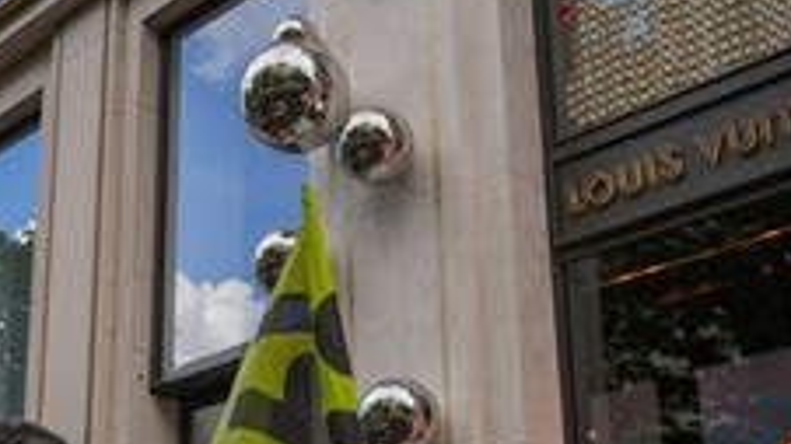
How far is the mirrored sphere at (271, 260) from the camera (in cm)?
700.0
